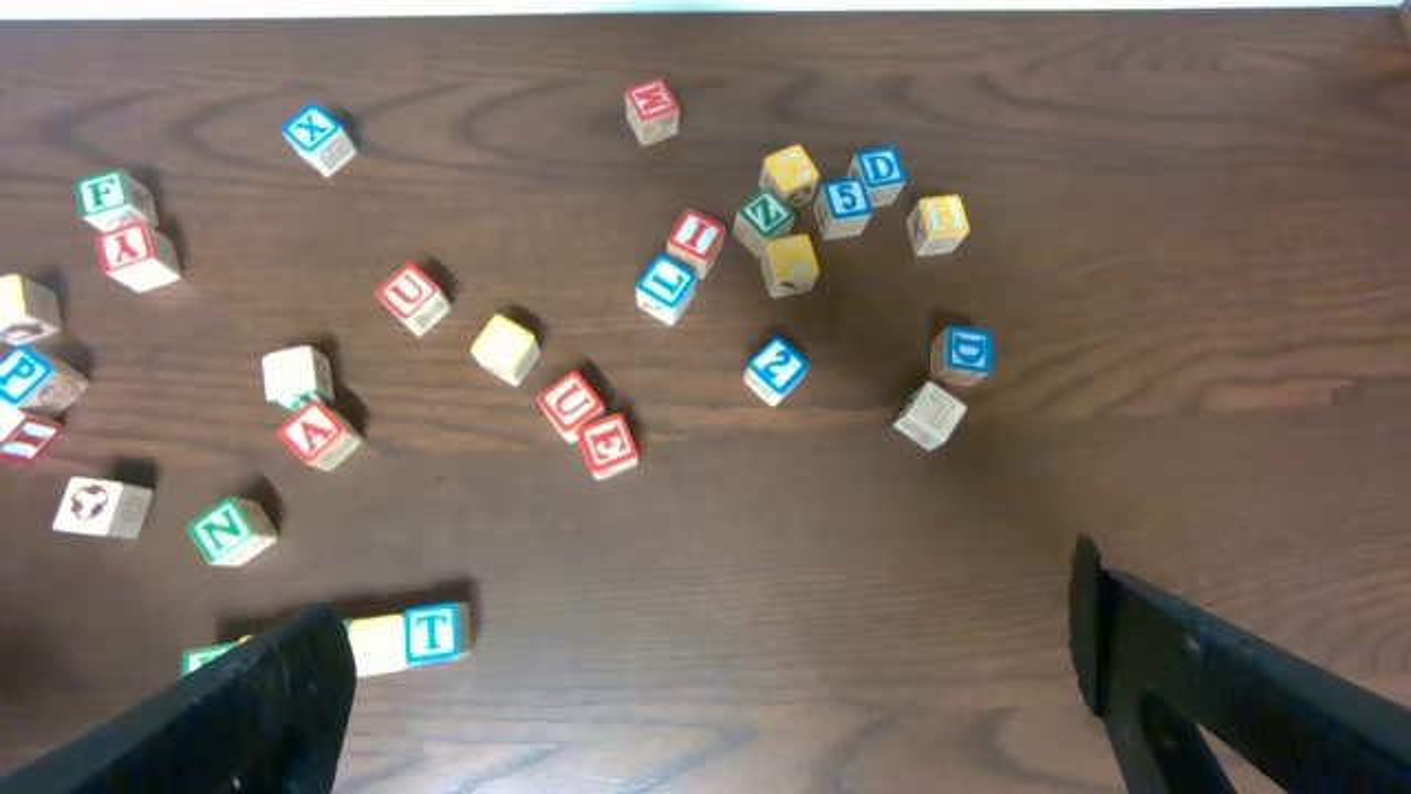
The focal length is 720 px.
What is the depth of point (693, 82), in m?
0.55
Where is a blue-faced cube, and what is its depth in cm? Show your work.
Position in the image: (669, 279)
Opposite edges: (652, 314), (678, 263)
Size in the image = √((678 - 652)² + (314 - 263)²) = 57 px
Physical size ≈ 3.8 cm
Depth = focal length × physical size / size in the image = 720 × 3.8 / 57 = 48.0 cm
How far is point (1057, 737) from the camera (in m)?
0.44
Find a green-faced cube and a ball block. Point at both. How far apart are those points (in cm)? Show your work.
Green-faced cube: at (232, 530), depth ≈ 41.3 cm
Ball block: at (933, 411), depth ≈ 45.9 cm
Offset across the image ≈ 42.7 cm
Depth offset = 45.9 - 41.3 = 4.6 cm
Total distance = √(offset across the image² + depth offset²) = √(42.7² + 4.6²) = 42.9 cm
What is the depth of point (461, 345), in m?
0.48
